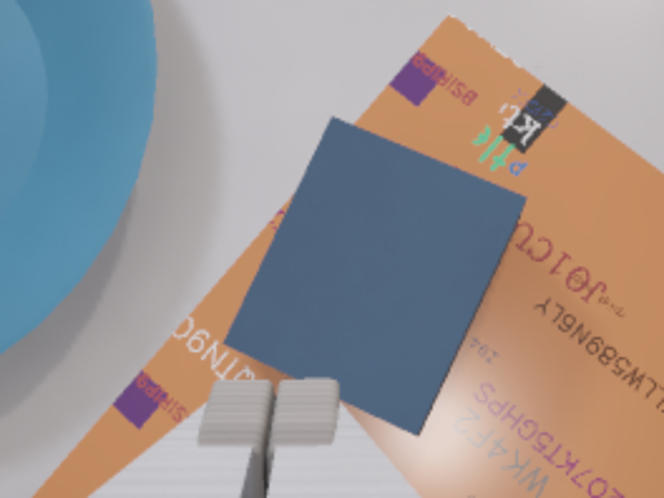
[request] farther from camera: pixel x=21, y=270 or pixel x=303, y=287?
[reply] pixel x=21, y=270
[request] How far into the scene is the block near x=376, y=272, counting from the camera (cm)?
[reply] 22.1
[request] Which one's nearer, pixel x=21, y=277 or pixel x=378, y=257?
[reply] pixel x=378, y=257
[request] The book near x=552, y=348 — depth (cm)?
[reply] 24.1
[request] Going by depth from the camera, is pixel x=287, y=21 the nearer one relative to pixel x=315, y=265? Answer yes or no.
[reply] no
